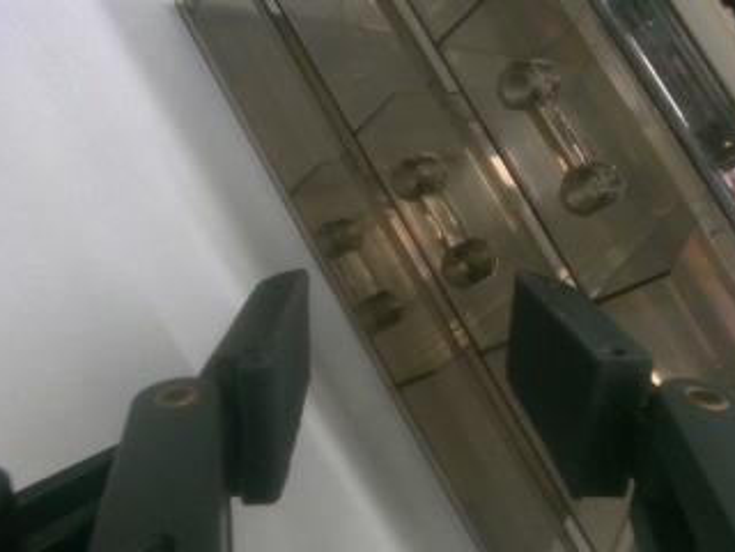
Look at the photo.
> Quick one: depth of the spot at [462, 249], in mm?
about 131 mm
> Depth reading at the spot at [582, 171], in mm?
about 99 mm
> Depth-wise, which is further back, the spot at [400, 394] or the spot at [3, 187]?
the spot at [400, 394]
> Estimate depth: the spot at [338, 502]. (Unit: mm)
about 135 mm
